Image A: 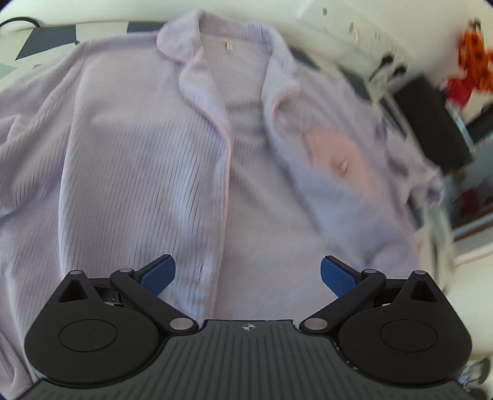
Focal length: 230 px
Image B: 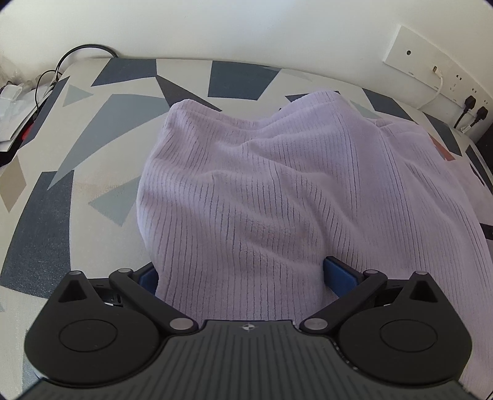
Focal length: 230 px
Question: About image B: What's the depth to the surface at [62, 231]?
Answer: 0.150 m.

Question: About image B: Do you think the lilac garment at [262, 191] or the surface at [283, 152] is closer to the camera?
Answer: The lilac garment at [262, 191].

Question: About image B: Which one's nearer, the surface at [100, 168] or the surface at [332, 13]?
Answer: The surface at [100, 168].

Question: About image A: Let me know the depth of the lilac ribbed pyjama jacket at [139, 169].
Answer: 0.163 m.

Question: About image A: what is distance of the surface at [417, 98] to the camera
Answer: 0.491 m.

